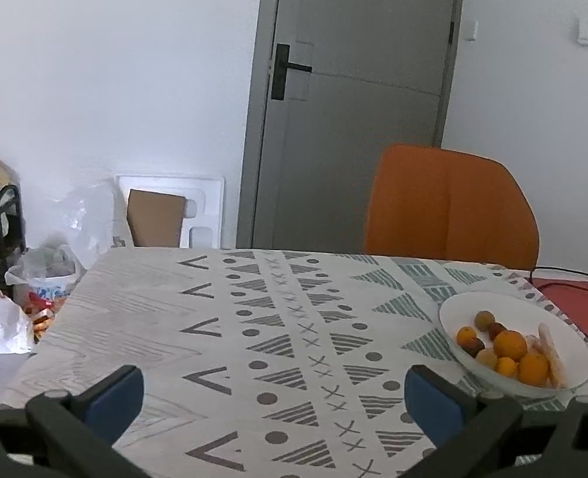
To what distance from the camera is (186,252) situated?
2.103 ft

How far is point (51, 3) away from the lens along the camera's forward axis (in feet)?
4.695

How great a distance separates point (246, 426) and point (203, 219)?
1.582m

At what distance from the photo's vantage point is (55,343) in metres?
0.394

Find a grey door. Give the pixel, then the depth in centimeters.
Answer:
(363, 52), 173.9 centimeters

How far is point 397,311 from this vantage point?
1.797ft

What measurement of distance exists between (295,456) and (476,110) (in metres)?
1.702

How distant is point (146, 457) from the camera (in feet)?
0.941

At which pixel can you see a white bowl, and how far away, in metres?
(462, 313), 0.523 metres

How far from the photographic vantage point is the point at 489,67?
154.5cm

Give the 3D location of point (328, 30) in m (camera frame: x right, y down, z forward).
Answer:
(0.148, -0.876, 1.679)

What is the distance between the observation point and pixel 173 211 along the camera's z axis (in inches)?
70.79

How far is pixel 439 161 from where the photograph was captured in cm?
100.1

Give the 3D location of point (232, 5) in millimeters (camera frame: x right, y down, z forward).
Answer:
(-239, -955, 1587)

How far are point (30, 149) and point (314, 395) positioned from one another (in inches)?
70.46

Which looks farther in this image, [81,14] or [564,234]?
[81,14]

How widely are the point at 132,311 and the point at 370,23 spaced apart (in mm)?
1666

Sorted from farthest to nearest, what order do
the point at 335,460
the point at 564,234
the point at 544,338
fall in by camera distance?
the point at 564,234
the point at 544,338
the point at 335,460

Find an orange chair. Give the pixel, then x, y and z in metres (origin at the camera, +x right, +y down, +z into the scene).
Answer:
[451, 210], at (0.380, -0.072, 1.010)

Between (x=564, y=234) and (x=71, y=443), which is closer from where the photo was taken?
(x=71, y=443)
